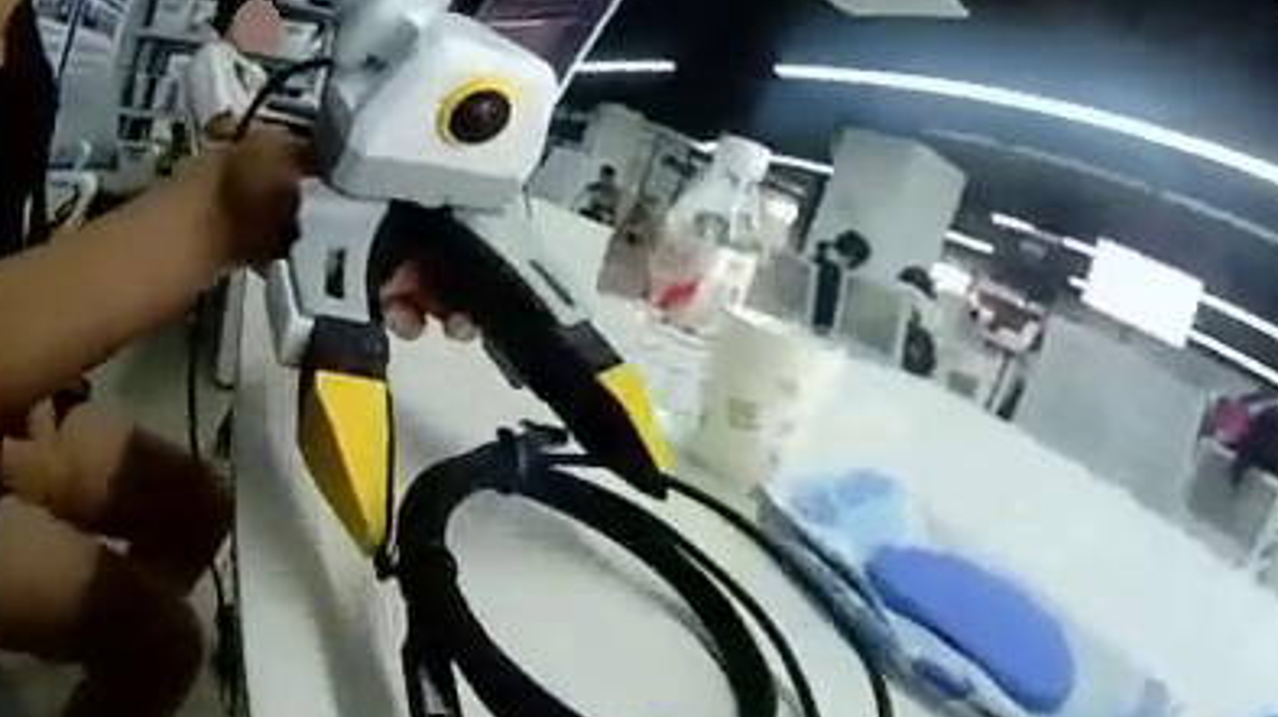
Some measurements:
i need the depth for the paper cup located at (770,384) 34 centimeters.
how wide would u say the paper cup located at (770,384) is 6 centimeters.
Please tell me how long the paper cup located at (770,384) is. 9 centimeters.
